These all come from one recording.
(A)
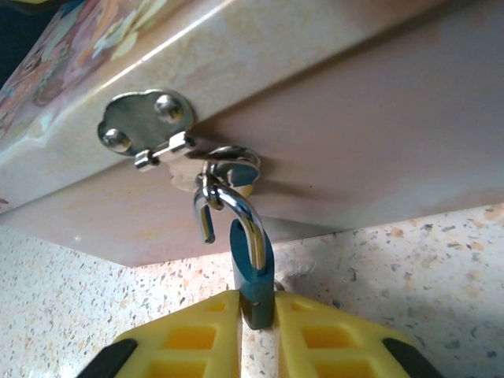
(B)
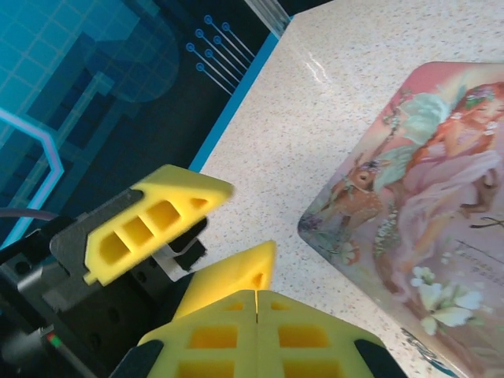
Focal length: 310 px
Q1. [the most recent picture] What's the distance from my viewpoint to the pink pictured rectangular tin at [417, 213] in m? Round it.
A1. Its depth is about 0.20 m.

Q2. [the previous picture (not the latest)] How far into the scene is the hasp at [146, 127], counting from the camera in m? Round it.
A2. About 0.06 m from the camera.

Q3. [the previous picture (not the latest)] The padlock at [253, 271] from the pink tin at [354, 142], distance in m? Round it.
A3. That's roughly 0.04 m.

